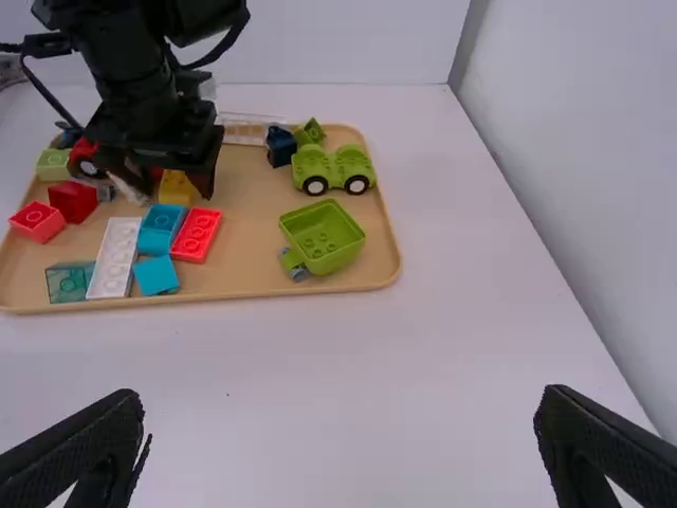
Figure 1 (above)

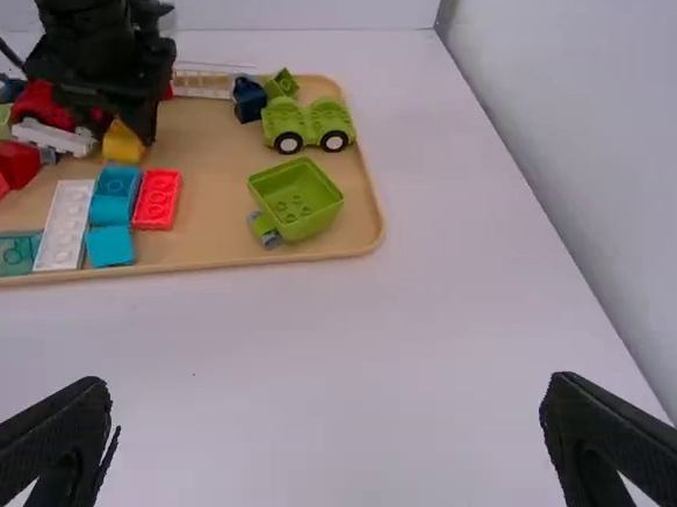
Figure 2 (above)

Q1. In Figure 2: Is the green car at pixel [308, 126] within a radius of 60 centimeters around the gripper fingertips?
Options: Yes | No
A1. Yes

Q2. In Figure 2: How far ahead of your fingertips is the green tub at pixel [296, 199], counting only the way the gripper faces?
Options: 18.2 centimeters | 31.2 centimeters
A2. 31.2 centimeters

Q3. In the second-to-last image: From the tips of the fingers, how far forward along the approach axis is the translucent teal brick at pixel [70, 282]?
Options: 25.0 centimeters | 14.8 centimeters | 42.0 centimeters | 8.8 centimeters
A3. 25.0 centimeters

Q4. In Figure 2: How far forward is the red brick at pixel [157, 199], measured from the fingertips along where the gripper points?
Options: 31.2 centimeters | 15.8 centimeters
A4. 31.2 centimeters

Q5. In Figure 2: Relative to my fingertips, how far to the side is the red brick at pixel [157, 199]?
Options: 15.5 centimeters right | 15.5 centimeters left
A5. 15.5 centimeters left

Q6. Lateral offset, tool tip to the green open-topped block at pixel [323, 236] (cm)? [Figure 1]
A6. 1.9 centimeters left

